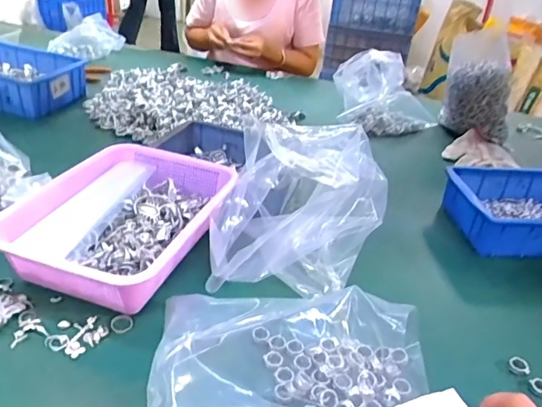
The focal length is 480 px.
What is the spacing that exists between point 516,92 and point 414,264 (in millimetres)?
1434

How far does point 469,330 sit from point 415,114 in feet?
2.012

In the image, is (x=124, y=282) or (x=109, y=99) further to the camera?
(x=109, y=99)

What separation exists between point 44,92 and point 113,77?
0.240 meters

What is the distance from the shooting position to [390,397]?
0.484m

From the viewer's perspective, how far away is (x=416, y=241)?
740 mm

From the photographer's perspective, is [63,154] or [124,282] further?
[63,154]

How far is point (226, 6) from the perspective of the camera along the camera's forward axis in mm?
1416

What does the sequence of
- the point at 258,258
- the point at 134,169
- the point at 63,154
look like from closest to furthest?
the point at 258,258 < the point at 134,169 < the point at 63,154

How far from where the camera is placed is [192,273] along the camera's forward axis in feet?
2.040

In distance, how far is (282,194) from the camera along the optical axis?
72.3cm

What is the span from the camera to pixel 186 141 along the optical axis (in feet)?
2.895

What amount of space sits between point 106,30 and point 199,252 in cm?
92.0

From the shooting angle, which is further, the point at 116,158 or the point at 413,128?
the point at 413,128

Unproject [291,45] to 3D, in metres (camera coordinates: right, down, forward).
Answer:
(0.063, -0.481, 1.471)

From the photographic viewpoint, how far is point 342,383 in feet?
1.656

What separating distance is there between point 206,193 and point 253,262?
0.160 metres

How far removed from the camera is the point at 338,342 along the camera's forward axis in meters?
0.543

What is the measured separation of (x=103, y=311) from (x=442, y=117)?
0.870m

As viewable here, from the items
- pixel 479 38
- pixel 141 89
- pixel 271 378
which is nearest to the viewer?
pixel 271 378

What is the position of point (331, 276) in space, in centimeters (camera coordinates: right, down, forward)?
(7.9, 9.6, 63.4)

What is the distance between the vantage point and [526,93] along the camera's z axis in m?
1.851

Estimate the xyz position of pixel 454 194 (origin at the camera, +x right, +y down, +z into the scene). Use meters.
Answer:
(0.296, -0.015, 0.781)
